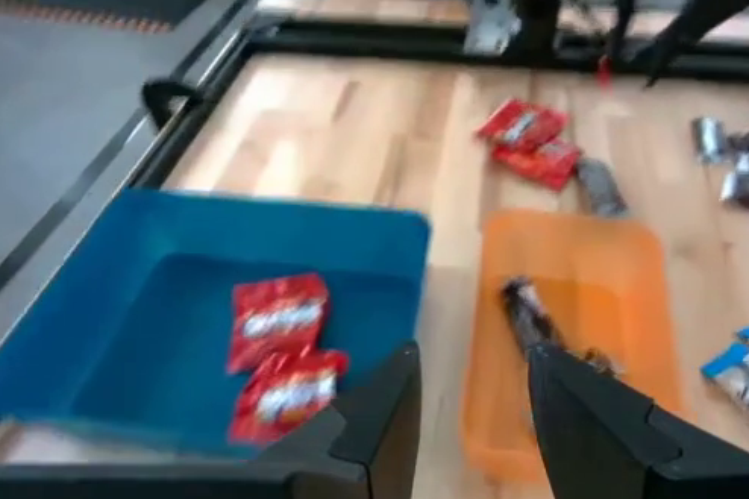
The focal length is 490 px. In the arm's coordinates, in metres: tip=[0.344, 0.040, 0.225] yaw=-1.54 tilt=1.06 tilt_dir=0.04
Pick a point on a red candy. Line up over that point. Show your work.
Red candy: pixel (281, 304)
Where the gripper would land: below the image
Offset right in the image ~ -0.130 m
Offset up in the image ~ 0.176 m
Image right, in the arm's axes = (cos(yaw), sin(yaw)) = (cos(-1.54), sin(-1.54)) = (0.031, -1.000)
Image up, in the arm's axes = (-sin(yaw), cos(yaw)) = (1.000, 0.031)
Move = offset right * image right + offset up * image up = -0.130 * (0.031, -1.000) + 0.176 * (1.000, 0.031) = (0.172, 0.135) m
New position = tip + move = (0.344, 0.040) + (0.172, 0.135) = (0.516, 0.175) m
Distance to move = sqrt(0.172**2 + 0.135**2) = 0.219 m
Lined up before the move (within 0.02 m)? 0.219 >= 0.02, so no
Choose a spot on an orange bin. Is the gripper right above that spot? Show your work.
Orange bin: pixel (590, 258)
Where the gripper would land: below the image
Offset right in the image ~ 0.114 m
Offset up in the image ~ 0.211 m
Image right, in the arm's axes = (cos(yaw), sin(yaw)) = (cos(-1.54), sin(-1.54)) = (0.031, -1.000)
Image up, in the arm's axes = (-sin(yaw), cos(yaw)) = (1.000, 0.031)
Move = offset right * image right + offset up * image up = 0.114 * (0.031, -1.000) + 0.211 * (1.000, 0.031) = (0.215, -0.107) m
New position = tip + move = (0.344, 0.040) + (0.215, -0.107) = (0.559, -0.067) m
Distance to move = sqrt(0.215**2 + (-0.107)**2) = 0.240 m
Lined up (within 0.02 m)? 0.240 >= 0.02, so no
